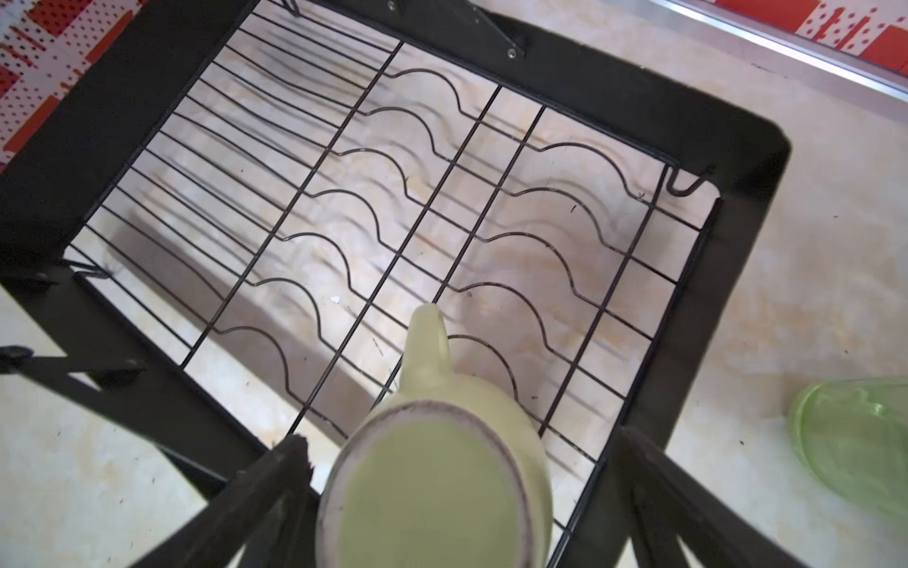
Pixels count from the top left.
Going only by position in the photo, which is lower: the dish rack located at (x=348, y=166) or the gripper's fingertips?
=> the gripper's fingertips
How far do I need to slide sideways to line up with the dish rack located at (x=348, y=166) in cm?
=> left by 8.6
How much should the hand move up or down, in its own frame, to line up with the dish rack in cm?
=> up by 5.1
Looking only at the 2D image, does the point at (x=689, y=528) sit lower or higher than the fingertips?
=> lower
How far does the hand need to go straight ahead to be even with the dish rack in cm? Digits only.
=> 19.2
